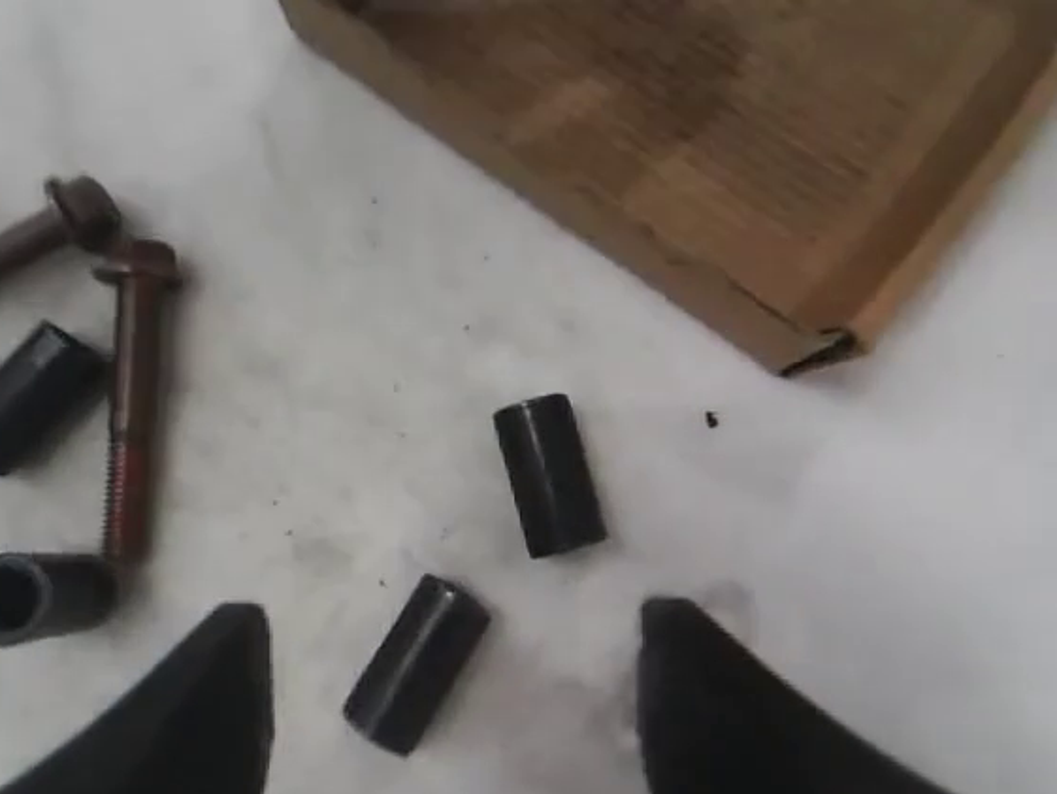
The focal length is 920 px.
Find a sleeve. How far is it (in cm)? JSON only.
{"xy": [419, 664], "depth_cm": 19.7}
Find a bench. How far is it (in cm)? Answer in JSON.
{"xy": [325, 283], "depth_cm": 22.7}
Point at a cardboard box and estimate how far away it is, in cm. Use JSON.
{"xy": [643, 189], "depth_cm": 22.8}
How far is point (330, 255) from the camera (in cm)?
22.9
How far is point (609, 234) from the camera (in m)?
0.211
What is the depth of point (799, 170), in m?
0.229
